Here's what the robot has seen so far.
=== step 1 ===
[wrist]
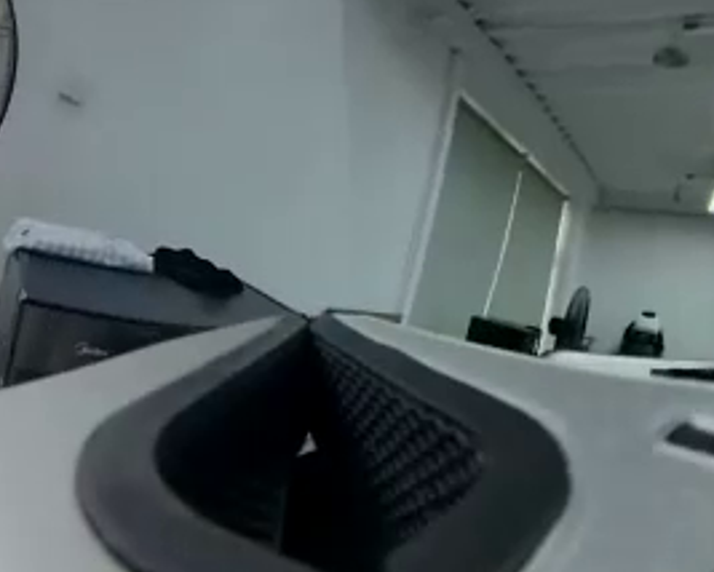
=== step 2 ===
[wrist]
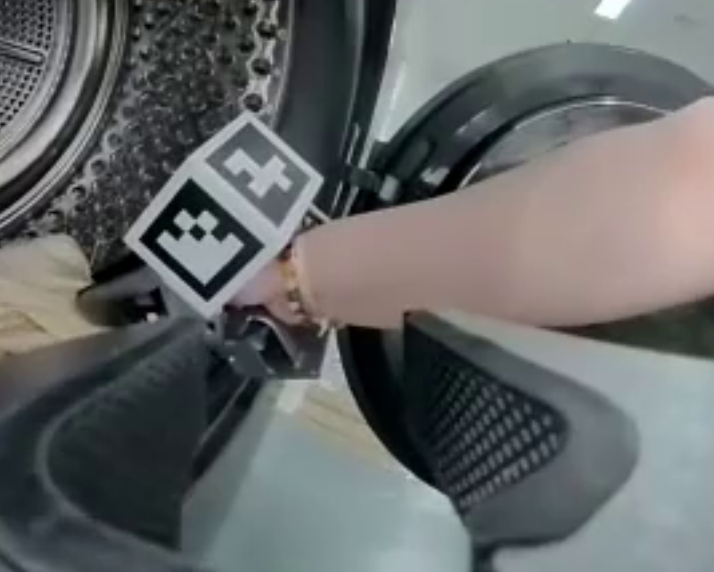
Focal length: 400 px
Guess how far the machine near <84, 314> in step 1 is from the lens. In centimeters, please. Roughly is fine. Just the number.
49

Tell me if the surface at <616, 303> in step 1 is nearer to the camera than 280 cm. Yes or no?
No

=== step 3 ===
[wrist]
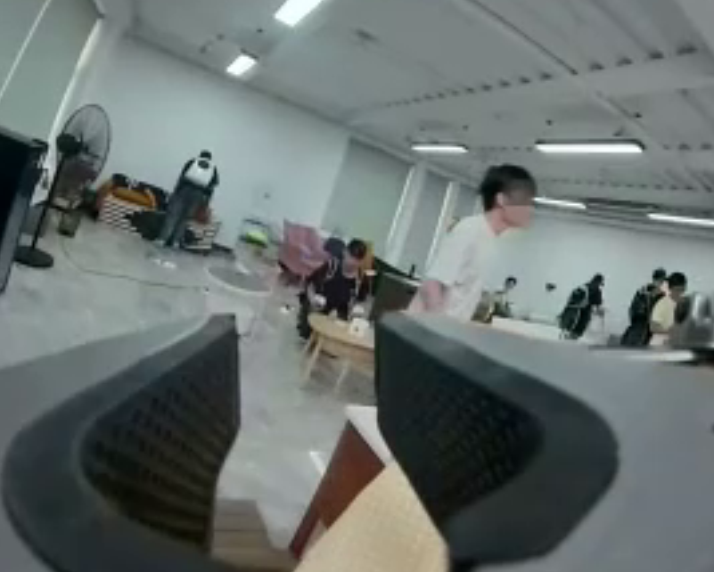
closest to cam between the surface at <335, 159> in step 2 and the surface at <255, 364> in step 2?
surface at <255, 364> in step 2

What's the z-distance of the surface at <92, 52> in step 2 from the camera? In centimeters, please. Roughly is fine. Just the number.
42

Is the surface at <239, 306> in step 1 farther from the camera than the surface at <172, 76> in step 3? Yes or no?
No

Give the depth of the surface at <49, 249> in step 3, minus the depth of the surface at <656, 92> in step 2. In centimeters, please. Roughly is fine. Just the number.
285

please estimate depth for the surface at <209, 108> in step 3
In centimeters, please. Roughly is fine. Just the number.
416

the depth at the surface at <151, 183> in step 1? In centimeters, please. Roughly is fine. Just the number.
120

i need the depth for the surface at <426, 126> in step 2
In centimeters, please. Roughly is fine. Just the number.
34

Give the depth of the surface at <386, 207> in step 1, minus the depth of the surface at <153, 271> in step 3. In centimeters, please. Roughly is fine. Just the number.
-189

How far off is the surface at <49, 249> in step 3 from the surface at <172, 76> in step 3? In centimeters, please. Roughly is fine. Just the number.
238

